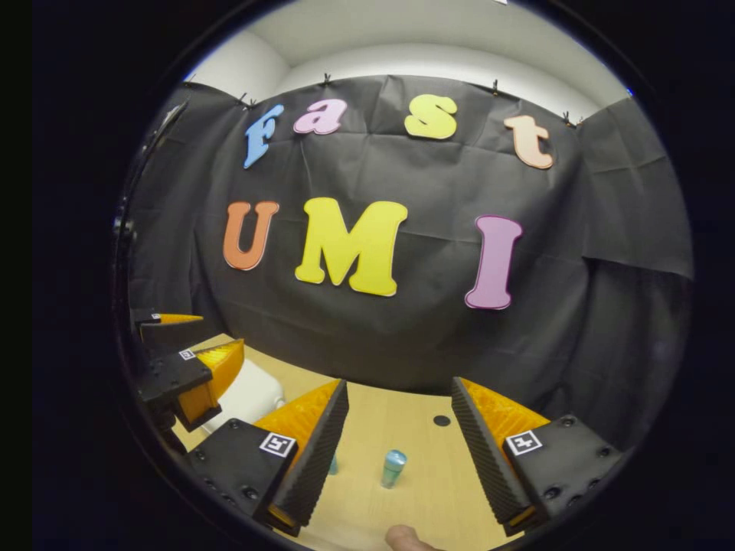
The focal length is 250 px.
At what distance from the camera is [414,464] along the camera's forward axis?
0.422 metres

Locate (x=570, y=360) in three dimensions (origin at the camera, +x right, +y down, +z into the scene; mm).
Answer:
(739, 338, 648)

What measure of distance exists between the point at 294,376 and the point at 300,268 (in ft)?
1.392

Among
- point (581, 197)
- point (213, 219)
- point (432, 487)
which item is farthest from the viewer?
point (213, 219)

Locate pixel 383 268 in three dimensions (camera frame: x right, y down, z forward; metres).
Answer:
(0.046, -0.026, 0.734)

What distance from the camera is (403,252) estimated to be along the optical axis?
719 mm

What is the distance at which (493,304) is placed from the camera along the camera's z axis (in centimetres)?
67.1

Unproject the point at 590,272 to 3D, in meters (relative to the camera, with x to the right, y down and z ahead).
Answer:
(0.766, -0.040, 0.622)

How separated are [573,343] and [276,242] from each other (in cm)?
113.2

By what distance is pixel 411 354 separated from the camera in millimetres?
747

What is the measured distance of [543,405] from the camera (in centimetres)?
66.7

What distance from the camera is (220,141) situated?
0.902m

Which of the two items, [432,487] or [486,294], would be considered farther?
[486,294]

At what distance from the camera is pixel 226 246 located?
895 mm

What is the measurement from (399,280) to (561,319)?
1.860 feet

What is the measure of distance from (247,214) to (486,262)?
0.851 meters

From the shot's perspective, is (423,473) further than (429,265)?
No

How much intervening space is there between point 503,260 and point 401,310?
346 mm

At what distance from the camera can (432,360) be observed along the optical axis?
2.407 feet

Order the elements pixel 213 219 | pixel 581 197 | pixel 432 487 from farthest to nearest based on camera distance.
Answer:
1. pixel 213 219
2. pixel 581 197
3. pixel 432 487

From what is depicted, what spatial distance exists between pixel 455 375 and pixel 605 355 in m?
0.549

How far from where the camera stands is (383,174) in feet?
2.406

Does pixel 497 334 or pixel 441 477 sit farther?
pixel 497 334
